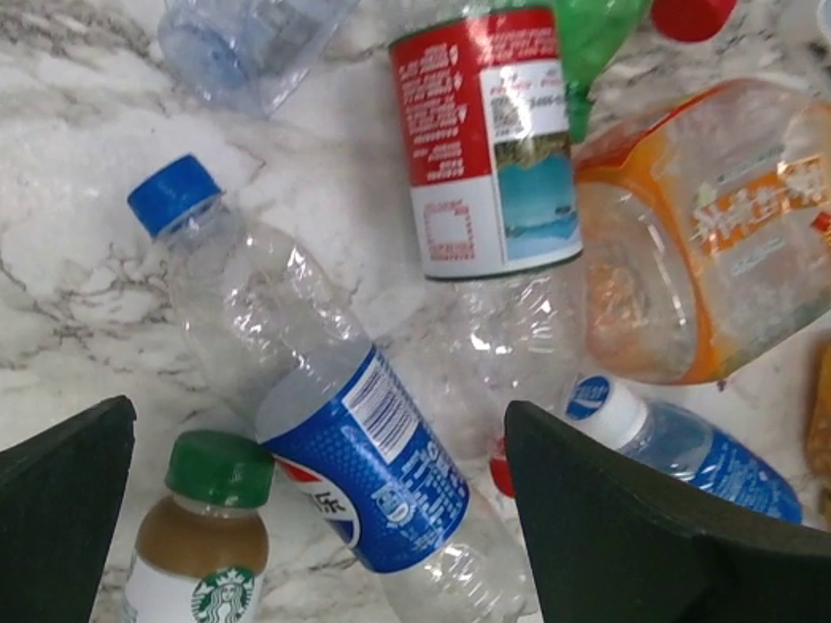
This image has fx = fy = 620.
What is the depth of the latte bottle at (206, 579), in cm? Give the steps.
Actual span ≈ 4.9 cm
Edges: (132, 562), (259, 592)
Span in the image = √((259 - 132)² + (592 - 562)²) = 130 px
Distance from the camera = focal length · actual span / span in the image = 620 · 4.9 / 130 = 23.4 cm
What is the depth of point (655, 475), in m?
0.097
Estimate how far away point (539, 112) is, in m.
0.218
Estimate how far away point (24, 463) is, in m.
0.102
